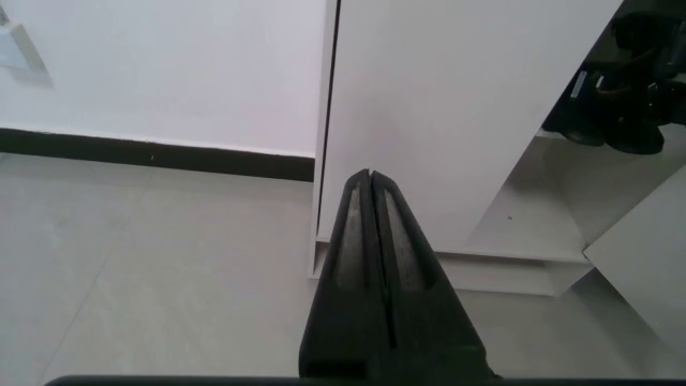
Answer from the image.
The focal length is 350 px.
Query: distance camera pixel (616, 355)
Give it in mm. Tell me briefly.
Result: I'd estimate 563 millimetres.
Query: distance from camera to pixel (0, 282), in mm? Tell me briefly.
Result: Around 522 millimetres.
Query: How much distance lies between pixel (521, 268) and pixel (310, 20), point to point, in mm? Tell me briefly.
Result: That's roughly 557 millimetres.
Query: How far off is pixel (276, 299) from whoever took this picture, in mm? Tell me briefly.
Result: I'd estimate 555 millimetres.
